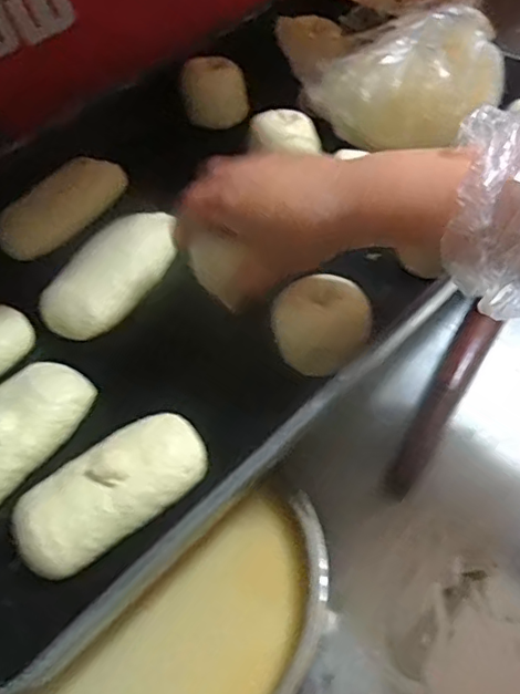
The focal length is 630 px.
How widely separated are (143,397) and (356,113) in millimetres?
320

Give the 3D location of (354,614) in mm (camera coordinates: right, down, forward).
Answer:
(68, 188, 432)

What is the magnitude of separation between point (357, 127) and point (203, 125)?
0.191 m

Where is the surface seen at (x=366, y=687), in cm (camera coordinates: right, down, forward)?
(7.2, 22.6, 40.8)

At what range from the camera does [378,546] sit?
17.81 inches

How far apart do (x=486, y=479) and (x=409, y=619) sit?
122mm

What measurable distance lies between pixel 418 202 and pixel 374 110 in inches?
8.03

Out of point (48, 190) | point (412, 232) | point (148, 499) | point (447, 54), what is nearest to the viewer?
point (412, 232)

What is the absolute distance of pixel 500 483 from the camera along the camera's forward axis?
1.537ft

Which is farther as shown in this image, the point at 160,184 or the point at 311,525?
the point at 160,184

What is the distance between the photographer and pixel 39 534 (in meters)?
0.371

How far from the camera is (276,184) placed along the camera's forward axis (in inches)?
13.94

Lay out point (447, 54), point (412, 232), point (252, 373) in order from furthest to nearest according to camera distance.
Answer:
point (252, 373) → point (447, 54) → point (412, 232)

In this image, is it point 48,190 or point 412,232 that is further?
point 48,190

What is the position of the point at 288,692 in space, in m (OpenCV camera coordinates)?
(0.017, 0.190, 0.346)

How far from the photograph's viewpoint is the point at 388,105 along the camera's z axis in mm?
486

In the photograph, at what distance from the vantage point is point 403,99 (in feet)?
1.572

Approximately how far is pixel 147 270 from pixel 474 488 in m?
0.304

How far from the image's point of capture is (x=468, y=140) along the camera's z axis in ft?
1.022

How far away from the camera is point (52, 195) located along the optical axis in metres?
0.571

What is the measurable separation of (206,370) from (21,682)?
355 mm

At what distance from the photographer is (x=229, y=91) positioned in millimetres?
625

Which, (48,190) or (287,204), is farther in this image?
(48,190)
